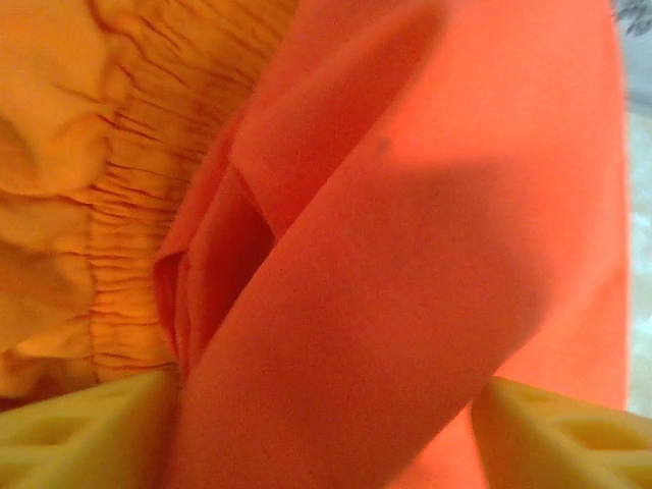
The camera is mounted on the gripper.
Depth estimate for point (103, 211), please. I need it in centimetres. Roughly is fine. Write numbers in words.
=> Thirteen centimetres.
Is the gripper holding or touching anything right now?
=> The fingers are open over the cloth with nothing clearly gripped, and I can't tell whether they're touching it.
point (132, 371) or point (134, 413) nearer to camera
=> Point (134, 413).
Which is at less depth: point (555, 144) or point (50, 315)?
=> Point (555, 144).
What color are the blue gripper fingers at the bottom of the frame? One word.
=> Yellow
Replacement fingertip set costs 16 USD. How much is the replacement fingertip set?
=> 16 USD
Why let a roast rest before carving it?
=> Resting lets the juices settle so less runs out when you slice it.
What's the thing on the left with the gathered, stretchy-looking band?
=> It's a piece of fabric, likely a garment with an elastic waistband.
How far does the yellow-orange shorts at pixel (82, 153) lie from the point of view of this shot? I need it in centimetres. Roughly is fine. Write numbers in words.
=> Twelve centimetres.
